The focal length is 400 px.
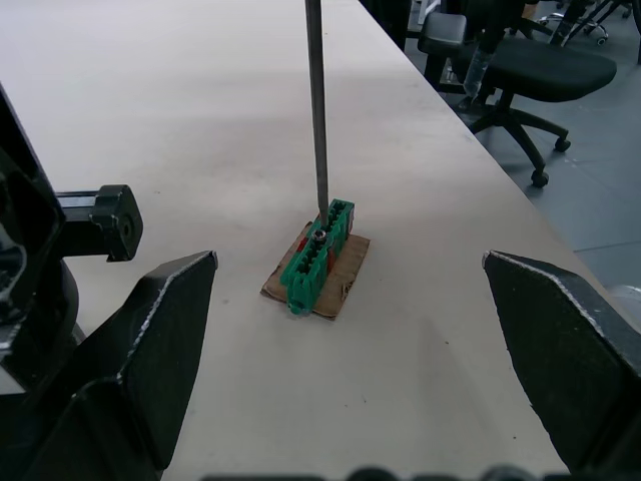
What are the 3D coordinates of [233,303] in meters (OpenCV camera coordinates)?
(-0.030, 0.021, 0.135)

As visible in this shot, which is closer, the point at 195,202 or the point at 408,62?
the point at 195,202

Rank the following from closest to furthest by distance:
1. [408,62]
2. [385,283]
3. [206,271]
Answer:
1. [206,271]
2. [385,283]
3. [408,62]

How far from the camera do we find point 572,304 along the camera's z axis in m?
0.068

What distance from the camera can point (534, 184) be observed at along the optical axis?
114.8cm

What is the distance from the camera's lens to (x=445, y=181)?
18.9 cm

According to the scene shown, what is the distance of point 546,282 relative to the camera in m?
0.076

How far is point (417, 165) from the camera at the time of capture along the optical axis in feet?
0.658

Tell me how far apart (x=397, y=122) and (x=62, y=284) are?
20.7cm

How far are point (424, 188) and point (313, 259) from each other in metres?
0.080

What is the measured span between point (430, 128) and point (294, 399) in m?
0.179

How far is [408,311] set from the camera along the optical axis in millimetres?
132

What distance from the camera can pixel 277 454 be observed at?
99 mm

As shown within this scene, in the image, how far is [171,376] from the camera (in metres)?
0.070

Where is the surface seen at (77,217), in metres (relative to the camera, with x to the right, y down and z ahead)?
(-0.044, -0.004, 0.070)

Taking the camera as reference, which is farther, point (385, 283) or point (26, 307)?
point (385, 283)

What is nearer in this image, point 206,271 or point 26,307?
point 26,307

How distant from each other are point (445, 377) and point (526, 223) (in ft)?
0.282

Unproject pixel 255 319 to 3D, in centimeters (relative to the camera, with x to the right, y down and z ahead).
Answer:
(-2.1, 2.6, 13.0)

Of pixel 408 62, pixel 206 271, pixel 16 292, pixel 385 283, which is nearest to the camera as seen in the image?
pixel 16 292

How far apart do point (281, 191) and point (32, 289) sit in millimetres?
128

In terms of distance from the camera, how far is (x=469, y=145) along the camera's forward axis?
21.7 cm
